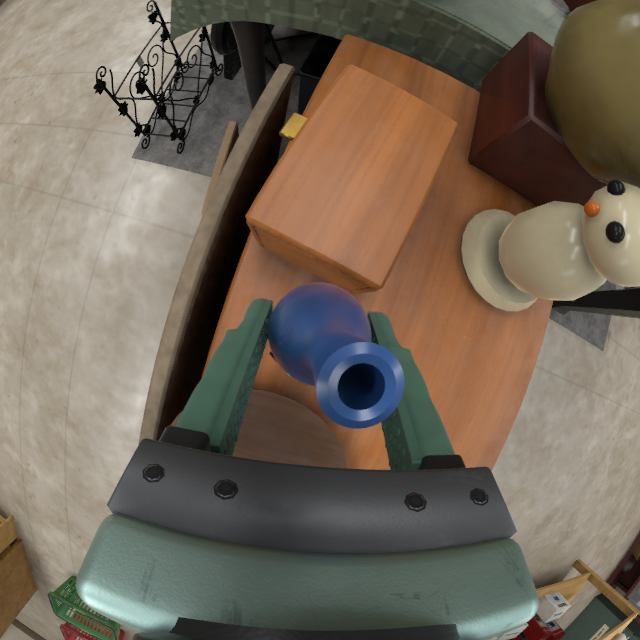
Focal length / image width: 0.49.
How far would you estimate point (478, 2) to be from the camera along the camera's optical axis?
24.6 centimetres

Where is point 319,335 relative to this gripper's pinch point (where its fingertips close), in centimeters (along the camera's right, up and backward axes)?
(0.0, -0.5, 7.8)

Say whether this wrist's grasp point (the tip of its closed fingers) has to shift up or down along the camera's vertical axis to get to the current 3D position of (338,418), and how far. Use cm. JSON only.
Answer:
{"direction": "down", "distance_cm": 1.9}

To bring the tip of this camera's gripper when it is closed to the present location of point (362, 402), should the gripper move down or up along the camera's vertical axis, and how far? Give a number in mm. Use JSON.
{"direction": "down", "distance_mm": 17}

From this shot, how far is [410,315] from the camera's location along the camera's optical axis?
331 mm

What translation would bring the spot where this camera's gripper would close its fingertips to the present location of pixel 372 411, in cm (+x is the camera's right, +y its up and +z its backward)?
(1.1, -1.8, 10.9)

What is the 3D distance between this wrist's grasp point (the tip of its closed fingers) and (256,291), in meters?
0.16

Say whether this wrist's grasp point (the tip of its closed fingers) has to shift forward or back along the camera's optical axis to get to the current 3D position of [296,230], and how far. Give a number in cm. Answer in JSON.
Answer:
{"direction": "forward", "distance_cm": 4.0}

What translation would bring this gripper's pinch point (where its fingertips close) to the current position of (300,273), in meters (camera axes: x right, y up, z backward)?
(-0.019, 0.047, -0.149)

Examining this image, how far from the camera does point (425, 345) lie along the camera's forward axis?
1.097 feet

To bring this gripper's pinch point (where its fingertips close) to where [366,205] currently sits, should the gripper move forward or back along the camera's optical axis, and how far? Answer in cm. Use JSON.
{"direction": "forward", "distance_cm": 4.4}

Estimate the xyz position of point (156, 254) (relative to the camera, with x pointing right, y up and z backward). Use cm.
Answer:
(-55.0, 22.0, -94.2)

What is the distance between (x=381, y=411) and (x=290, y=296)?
0.285 ft

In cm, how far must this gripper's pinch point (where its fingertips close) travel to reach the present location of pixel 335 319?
6.6

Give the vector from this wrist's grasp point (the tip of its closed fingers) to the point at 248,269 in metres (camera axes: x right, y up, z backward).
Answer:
(-0.073, 0.051, -0.144)

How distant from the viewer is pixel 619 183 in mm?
132

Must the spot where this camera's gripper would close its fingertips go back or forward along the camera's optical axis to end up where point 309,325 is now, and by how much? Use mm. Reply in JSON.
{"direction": "back", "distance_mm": 64}

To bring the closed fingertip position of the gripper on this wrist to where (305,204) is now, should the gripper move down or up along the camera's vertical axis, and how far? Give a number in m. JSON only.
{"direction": "up", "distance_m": 0.080}
